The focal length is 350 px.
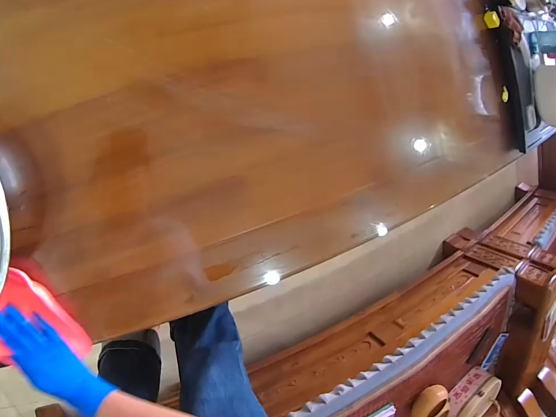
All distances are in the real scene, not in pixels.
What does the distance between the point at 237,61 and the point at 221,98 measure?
0.06 metres

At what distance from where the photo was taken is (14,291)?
13.29 inches

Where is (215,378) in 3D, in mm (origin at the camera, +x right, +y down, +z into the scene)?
(-97, 306, 570)

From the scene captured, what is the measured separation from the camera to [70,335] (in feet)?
1.24

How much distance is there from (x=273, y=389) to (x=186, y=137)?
2.644 ft

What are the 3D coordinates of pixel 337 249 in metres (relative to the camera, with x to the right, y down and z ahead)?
(0.098, 0.064, 0.557)

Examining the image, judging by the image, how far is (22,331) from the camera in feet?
1.13

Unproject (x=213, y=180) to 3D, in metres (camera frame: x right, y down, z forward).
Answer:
(-0.085, -0.037, 0.453)

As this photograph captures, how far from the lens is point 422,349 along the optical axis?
0.91 m

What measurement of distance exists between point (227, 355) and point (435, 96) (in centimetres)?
275.8

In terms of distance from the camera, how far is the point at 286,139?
1.641 feet

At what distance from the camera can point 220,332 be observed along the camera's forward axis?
703mm

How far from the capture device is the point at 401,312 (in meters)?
1.14

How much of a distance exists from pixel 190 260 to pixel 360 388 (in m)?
0.66

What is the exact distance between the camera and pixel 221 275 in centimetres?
47.4

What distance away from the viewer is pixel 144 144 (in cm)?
40.1
